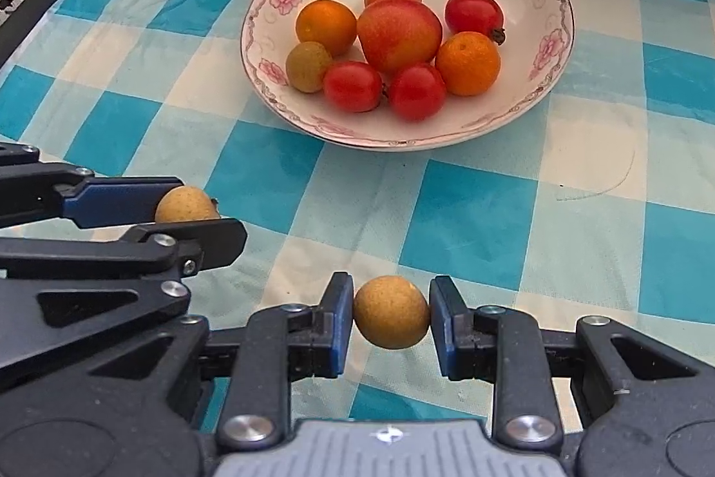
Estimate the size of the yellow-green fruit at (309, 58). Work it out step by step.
Actual size ~ 2.7 cm
Opposite edges: (297, 90), (316, 42)
Size in the image = sqrt((316 - 297)**2 + (90 - 42)**2) = 52 px
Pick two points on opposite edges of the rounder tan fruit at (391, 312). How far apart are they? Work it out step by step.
Actual size ~ 2.2 cm
Opposite edges: (391, 275), (391, 349)
Size in the image = 349 - 275 = 74 px
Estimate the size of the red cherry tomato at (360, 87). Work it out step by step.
Actual size ~ 2.9 cm
Opposite edges: (323, 87), (382, 87)
Size in the image = 382 - 323 = 59 px
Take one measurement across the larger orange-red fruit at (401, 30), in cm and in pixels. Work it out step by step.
Actual size ~ 4.2 cm
Opposite edges: (361, 45), (438, 18)
Size in the image = sqrt((438 - 361)**2 + (45 - 18)**2) = 82 px
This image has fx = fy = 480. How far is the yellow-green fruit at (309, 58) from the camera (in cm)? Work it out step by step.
Distance from the camera = focal length * actual size / size in the image = 480 * 2.7 / 52 = 24.9 cm
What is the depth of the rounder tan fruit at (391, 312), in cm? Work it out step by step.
Distance from the camera = focal length * actual size / size in the image = 480 * 2.2 / 74 = 14.3 cm
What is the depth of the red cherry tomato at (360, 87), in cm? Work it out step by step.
Distance from the camera = focal length * actual size / size in the image = 480 * 2.9 / 59 = 23.6 cm
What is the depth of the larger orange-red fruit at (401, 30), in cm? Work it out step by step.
Distance from the camera = focal length * actual size / size in the image = 480 * 4.2 / 82 = 24.6 cm
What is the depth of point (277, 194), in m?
0.240
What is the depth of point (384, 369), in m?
0.192
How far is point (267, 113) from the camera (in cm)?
26.5
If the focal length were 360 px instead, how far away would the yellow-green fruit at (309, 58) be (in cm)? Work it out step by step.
Distance from the camera = focal length * actual size / size in the image = 360 * 2.7 / 52 = 18.7 cm
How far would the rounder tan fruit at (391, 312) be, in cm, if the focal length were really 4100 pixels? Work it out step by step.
Distance from the camera = focal length * actual size / size in the image = 4100 * 2.2 / 74 = 121.9 cm
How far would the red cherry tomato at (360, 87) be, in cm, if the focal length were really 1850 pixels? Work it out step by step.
Distance from the camera = focal length * actual size / size in the image = 1850 * 2.9 / 59 = 90.9 cm
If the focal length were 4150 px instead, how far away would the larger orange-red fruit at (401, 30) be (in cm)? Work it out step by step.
Distance from the camera = focal length * actual size / size in the image = 4150 * 4.2 / 82 = 212.6 cm
